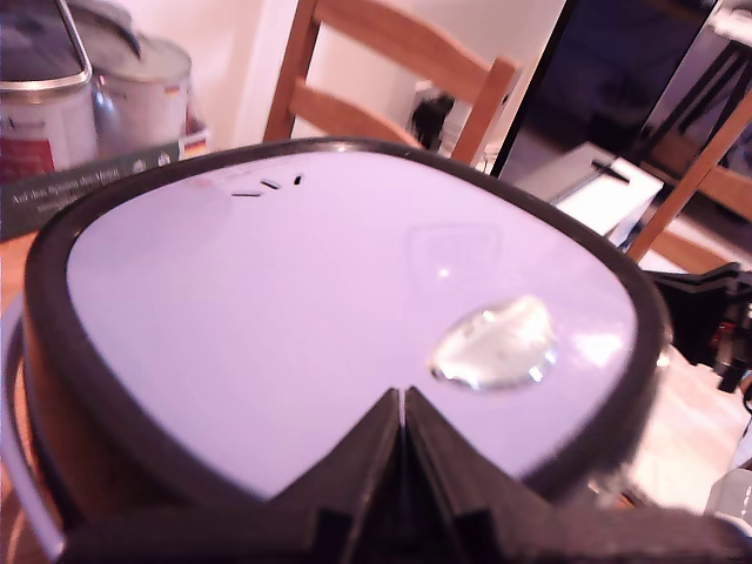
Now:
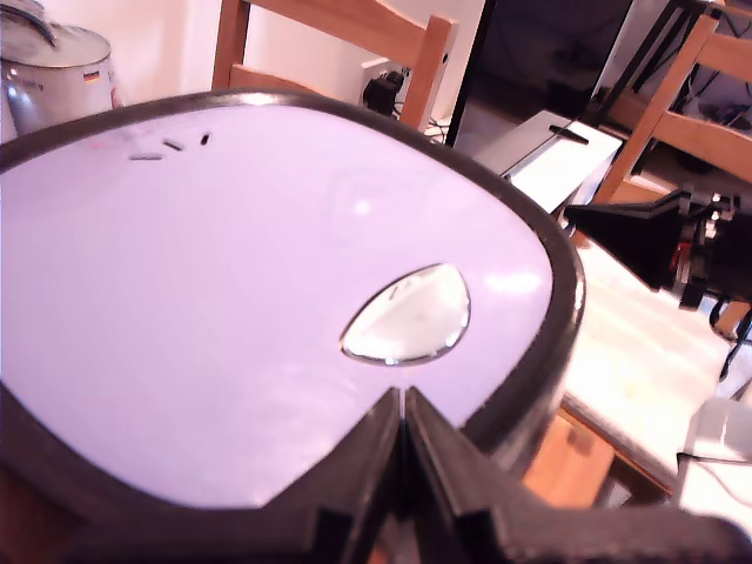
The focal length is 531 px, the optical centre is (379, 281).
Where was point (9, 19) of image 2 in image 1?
[100, 28]
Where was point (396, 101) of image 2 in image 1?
[444, 126]
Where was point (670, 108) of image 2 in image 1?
[719, 163]
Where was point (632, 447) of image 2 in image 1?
[646, 500]
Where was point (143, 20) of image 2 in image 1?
[217, 31]
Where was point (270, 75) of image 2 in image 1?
[329, 95]
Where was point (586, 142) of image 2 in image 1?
[627, 182]
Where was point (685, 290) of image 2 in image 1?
[727, 371]
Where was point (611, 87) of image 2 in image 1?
[657, 126]
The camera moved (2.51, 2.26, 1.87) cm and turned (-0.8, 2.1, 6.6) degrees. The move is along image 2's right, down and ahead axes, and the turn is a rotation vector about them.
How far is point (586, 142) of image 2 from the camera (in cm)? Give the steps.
Same point in image 1: (627, 182)
Lens distortion: small
Without the rotation = (627, 182) rotated by (0.8, -2.1, -6.6) degrees = (591, 150)
Parallax in y = 150 - 142 = 8 px, too small to triangulate
Estimated depth ~ 213.5 cm
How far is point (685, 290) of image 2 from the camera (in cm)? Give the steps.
Same point in image 1: (727, 371)
Lens distortion: small
Without the rotation = (727, 371) rotated by (0.8, -2.1, -6.6) degrees = (707, 323)
Parallax in y = 323 - 290 = 33 px
Pixels from centre = 323 - 281 = 42 px
Depth = (focal length * move down - pixels from centre * move ahead) / parallax = (531 * 2.26 - 42 * 1.87) / 33 = (1200.06 - 78.54) / 33 = 1121.52 / 33 = 34.0 cm
